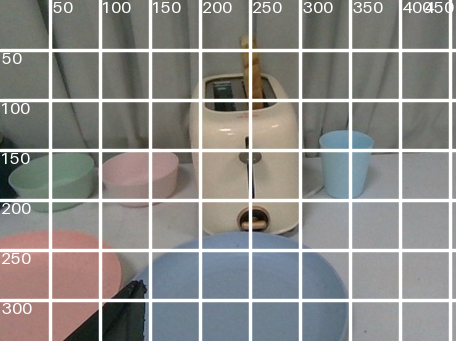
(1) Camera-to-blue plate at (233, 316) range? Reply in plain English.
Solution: Estimated at 43.7 cm.
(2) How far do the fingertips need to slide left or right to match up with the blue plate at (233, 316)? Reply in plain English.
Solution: Estimate: 4.3 cm left.
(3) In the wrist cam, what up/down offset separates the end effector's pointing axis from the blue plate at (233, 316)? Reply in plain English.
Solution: Shift 26.4 cm down to line up.
